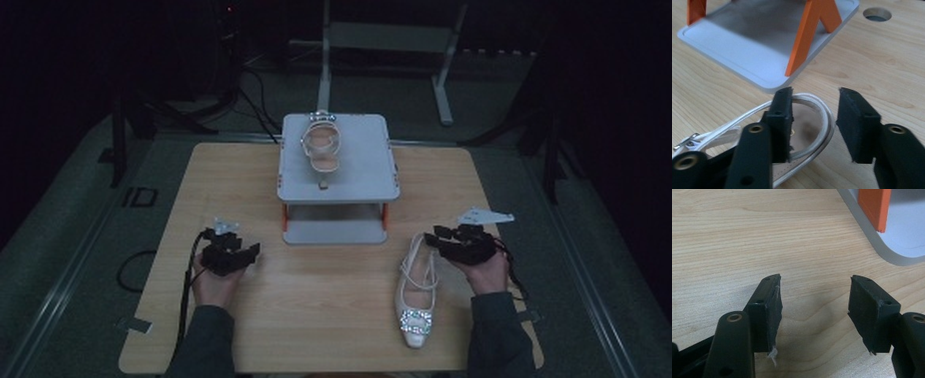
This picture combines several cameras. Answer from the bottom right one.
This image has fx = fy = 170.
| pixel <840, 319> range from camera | 0.117m |
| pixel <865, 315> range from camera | 0.081m |
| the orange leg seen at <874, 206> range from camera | 0.138m |
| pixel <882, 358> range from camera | 0.108m |
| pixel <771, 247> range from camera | 0.137m |
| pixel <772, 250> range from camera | 0.136m |
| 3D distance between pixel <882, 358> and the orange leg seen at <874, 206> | 0.115m |
